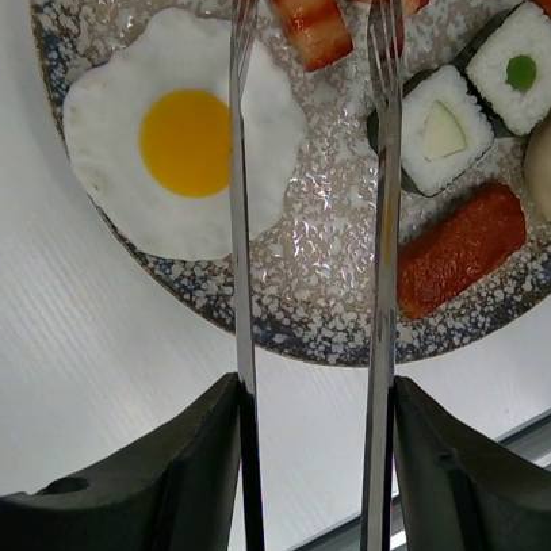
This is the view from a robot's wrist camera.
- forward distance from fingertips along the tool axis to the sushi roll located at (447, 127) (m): 0.116
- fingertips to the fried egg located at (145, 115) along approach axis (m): 0.100
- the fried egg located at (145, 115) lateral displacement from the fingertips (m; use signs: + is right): -0.065
